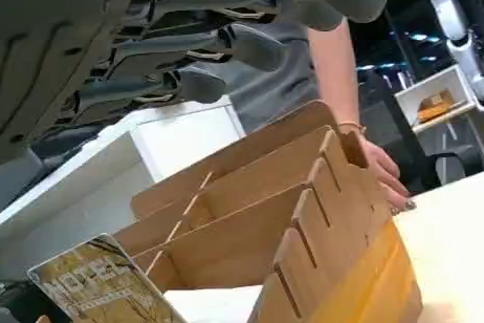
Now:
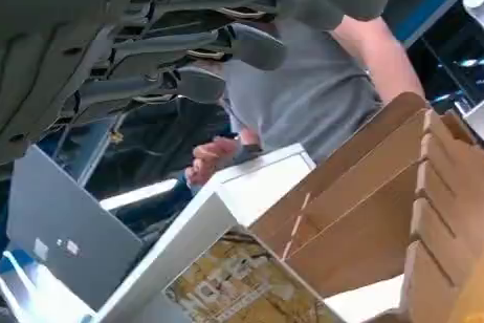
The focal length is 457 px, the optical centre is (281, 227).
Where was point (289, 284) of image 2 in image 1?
[149, 295]
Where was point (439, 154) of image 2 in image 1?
[326, 180]
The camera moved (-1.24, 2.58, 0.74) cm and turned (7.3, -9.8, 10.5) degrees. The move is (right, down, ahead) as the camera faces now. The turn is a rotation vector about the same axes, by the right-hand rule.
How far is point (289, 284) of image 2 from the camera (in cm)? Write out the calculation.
Match in image 1: (149, 295)
Lens distortion: small
With the camera's turn undone = (149, 295) rotated by (-7.3, 9.8, -10.5) degrees = (247, 369)
Disparity in y = 369 - 284 = 85 px
Pixels from centre = 369 - 227 = 142 px
Depth = (focal length * move down - pixels from centre * move ahead) / disparity = (457 * 2.58 - 142 * 0.74) / 85 = (1179.06 - 105.08) / 85 = 1073.98 / 85 = 12.6 cm
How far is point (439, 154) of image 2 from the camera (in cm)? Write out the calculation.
Match in image 1: (326, 180)
Lens distortion: small
With the camera's turn undone = (326, 180) rotated by (-7.3, 9.8, -10.5) degrees = (402, 223)
Disparity in y = 223 - 154 = 69 px
Pixels from centre = 223 - 227 = -4 px
Depth = (focal length * move down - pixels from centre * move ahead) / disparity = (457 * 2.58 - (-4) * 0.74) / 69 = (1179.06 - (-2.96)) / 69 = 1182.02 / 69 = 17.1 cm
